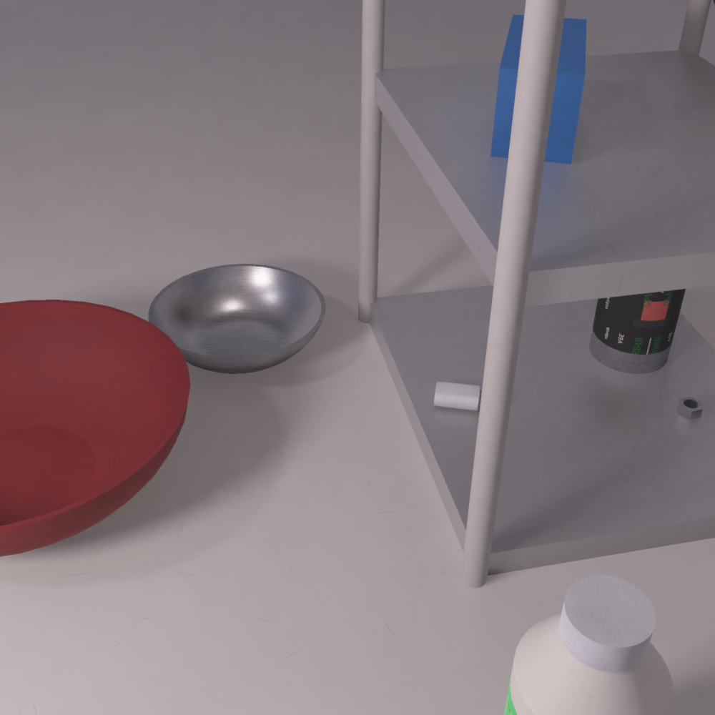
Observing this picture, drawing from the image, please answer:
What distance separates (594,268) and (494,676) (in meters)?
0.191

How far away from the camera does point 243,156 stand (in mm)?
888

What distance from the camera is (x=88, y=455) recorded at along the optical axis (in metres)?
0.539

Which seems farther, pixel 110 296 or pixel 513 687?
pixel 110 296

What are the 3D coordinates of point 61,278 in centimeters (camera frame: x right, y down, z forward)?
(-22.3, -6.0, 70.5)

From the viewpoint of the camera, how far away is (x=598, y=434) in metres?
0.540

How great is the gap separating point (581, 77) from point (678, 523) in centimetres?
23.0

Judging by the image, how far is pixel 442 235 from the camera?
0.766 meters

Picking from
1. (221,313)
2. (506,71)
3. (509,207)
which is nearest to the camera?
(509,207)

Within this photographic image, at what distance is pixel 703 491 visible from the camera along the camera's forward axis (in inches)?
19.77

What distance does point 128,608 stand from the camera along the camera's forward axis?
45.6cm

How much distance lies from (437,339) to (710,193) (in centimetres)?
22.6

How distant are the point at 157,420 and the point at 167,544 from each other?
0.260ft

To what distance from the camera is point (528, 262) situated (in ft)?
1.183

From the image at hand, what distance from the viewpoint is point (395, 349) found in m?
0.606

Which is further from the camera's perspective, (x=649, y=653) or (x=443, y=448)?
(x=443, y=448)

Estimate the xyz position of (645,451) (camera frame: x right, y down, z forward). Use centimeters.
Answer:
(16.3, 5.3, 52.8)
